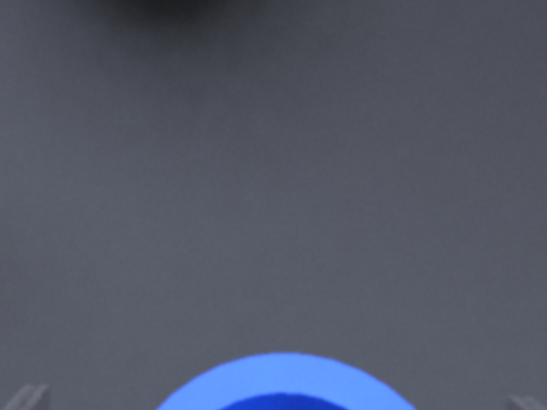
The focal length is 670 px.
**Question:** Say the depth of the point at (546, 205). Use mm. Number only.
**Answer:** 262

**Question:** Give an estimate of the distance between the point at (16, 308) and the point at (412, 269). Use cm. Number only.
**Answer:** 14.9

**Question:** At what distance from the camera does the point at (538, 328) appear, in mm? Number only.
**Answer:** 234

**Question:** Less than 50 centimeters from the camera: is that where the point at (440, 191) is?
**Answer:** yes

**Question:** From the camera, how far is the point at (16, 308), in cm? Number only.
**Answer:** 24.8

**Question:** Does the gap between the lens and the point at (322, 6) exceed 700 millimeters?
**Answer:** no

